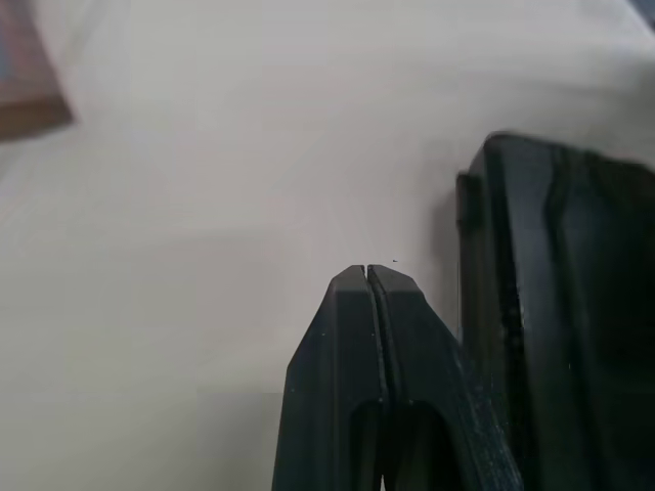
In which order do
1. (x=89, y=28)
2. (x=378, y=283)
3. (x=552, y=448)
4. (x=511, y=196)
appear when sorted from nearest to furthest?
(x=378, y=283), (x=552, y=448), (x=511, y=196), (x=89, y=28)

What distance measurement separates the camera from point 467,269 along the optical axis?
0.480 feet

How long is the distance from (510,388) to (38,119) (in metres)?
0.204

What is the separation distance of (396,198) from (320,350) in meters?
0.122

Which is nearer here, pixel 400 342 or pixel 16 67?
pixel 400 342

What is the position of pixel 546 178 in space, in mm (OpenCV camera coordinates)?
(85, -27, 156)

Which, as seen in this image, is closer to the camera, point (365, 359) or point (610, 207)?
point (365, 359)

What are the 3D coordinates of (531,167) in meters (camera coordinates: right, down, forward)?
(0.081, -0.032, 0.159)

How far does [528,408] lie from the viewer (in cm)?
11.0

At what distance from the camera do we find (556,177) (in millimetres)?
158

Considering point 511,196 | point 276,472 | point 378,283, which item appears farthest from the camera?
point 511,196

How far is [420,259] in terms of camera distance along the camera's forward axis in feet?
0.534

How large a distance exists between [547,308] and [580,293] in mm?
16

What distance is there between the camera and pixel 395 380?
0.192ft

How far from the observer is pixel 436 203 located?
18.0 cm

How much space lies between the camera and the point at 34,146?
16.7 cm

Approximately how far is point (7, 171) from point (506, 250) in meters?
0.192

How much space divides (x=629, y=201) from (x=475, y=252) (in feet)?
0.236

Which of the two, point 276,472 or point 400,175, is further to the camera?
point 400,175

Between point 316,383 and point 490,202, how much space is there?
0.370ft

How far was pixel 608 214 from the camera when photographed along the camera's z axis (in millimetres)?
152

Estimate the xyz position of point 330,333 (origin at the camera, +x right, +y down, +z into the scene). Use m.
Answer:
(0.000, 0.014, 0.067)

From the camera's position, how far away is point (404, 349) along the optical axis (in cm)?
6.3
